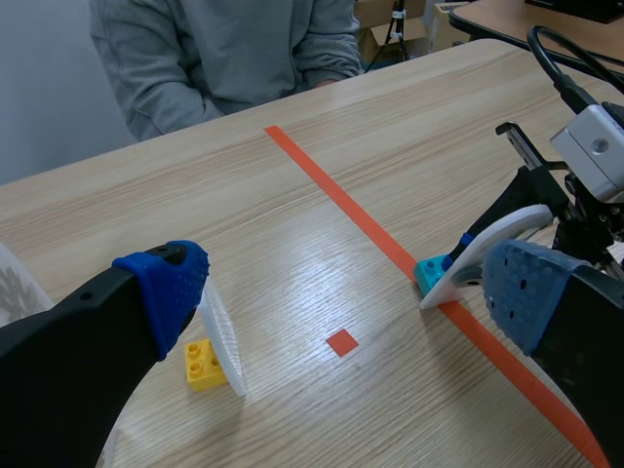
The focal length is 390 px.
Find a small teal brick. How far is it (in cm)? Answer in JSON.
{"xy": [427, 270], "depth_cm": 33.5}
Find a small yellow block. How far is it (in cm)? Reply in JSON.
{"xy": [205, 372], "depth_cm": 28.3}
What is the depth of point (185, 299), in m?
0.104
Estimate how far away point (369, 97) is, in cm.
59.5
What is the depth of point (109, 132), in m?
1.131
